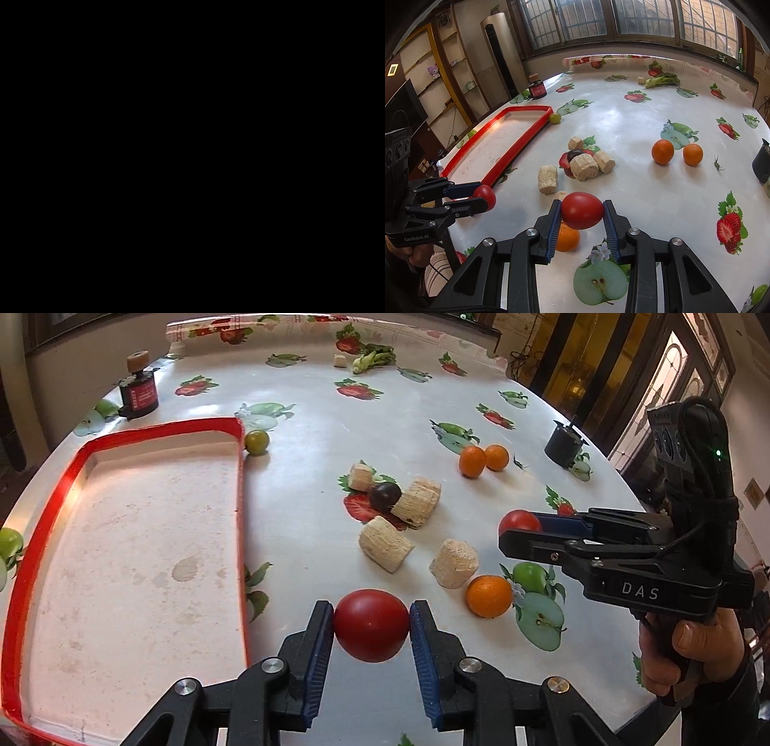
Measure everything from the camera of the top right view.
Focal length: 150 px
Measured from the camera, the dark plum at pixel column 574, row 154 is 22.0 cm away.
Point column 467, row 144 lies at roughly 32.6 cm from the camera.
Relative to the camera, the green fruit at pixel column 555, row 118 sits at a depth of 31.9 cm.
